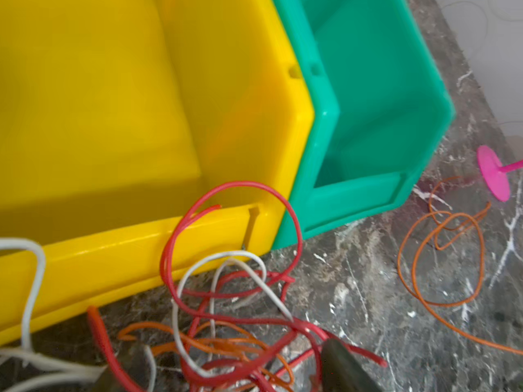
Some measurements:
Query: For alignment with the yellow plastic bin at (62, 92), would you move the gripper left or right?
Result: My answer: left.
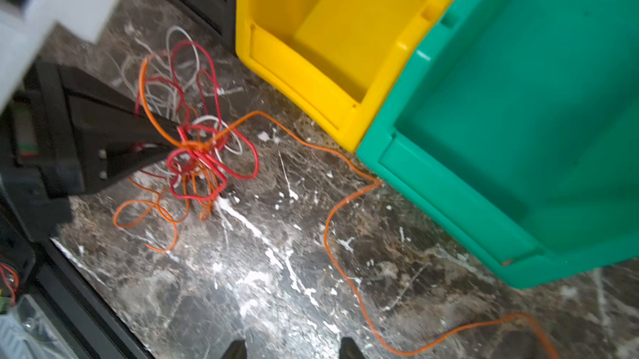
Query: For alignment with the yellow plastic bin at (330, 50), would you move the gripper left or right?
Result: My answer: right.
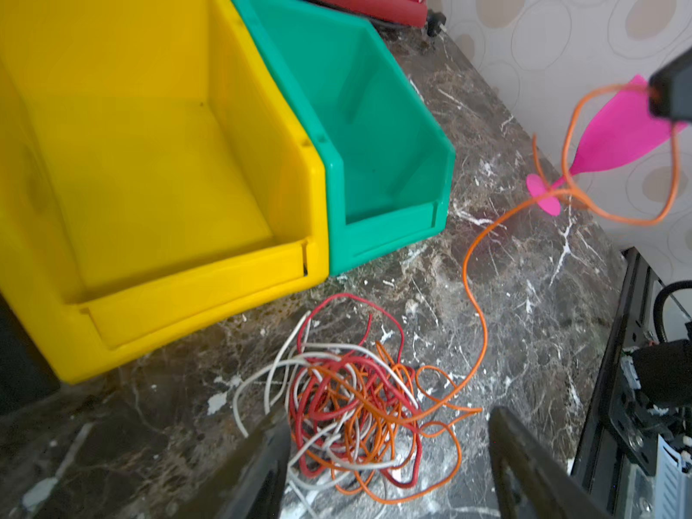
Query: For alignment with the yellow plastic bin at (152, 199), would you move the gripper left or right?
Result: My answer: left.
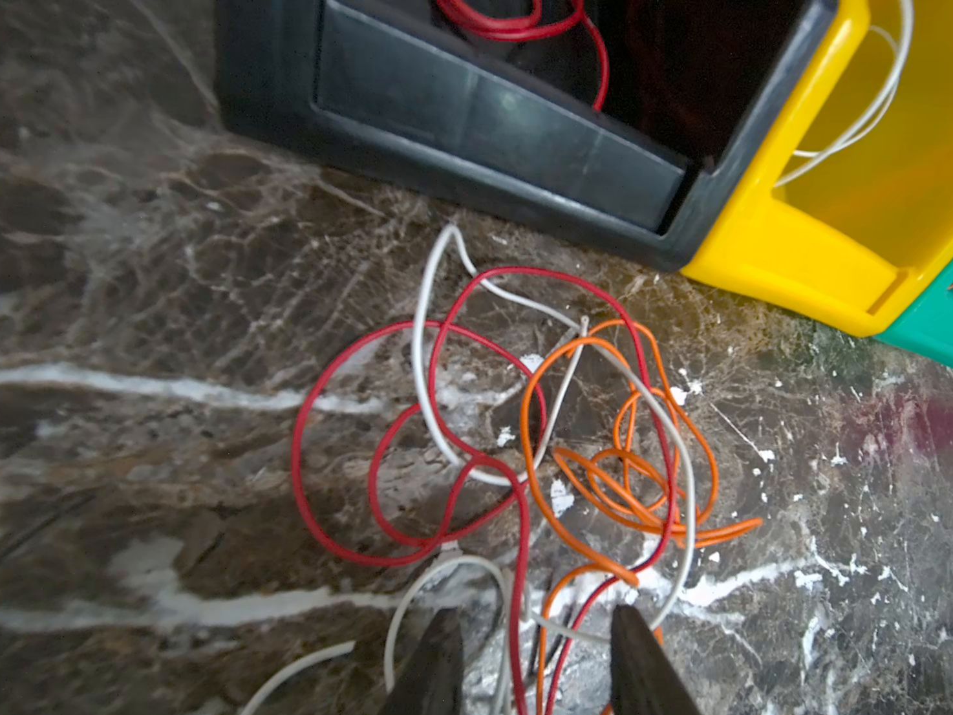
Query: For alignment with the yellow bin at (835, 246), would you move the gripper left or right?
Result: My answer: right.
